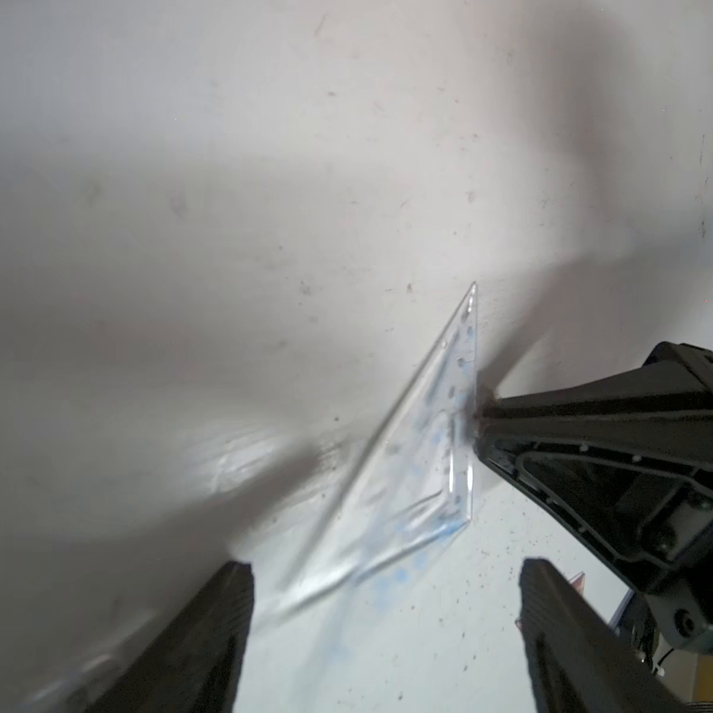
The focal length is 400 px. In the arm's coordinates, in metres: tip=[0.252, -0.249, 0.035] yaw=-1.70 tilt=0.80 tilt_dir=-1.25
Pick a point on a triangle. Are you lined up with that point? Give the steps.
Triangle: pixel (434, 444)
Where the gripper would land, going straight down: (329, 529)
Offset right in the picture ~ 0.044 m
Offset up in the picture ~ 0.013 m
Picture right, in the arm's axes = (cos(yaw), sin(yaw)) = (cos(-1.70), sin(-1.70)) = (-0.129, -0.992)
Picture up, in the arm's axes = (-sin(yaw), cos(yaw)) = (0.992, -0.129)
Move = offset right * picture right + offset up * picture up = 0.044 * (-0.129, -0.992) + 0.013 * (0.992, -0.129) = (0.007, -0.045) m
New position = tip + move = (0.252, -0.249) + (0.007, -0.045) = (0.259, -0.294) m
Length of the move = sqrt(0.007**2 + (-0.045)**2) = 0.046 m
Lined up (within 0.02 m)? 0.046 >= 0.02, so no
